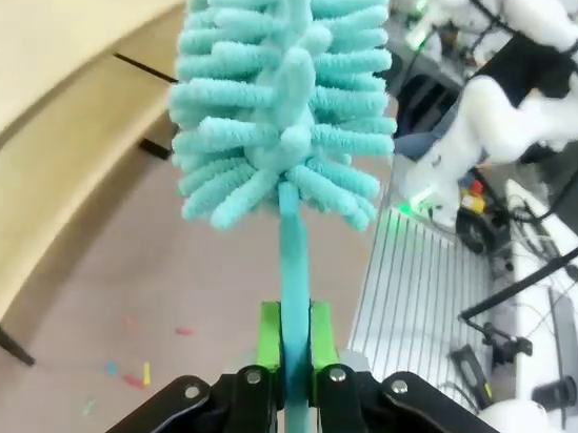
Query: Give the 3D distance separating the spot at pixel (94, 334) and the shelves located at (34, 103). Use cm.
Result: 35.1 cm
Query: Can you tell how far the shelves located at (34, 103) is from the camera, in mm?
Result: Approximately 203 mm.
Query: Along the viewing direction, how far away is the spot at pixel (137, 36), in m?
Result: Estimated at 0.284 m.
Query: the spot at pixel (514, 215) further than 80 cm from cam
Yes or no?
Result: Yes
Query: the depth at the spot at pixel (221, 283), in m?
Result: It's 0.565 m away.
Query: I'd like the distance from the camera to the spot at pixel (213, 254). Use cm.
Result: Looks like 58.4 cm.
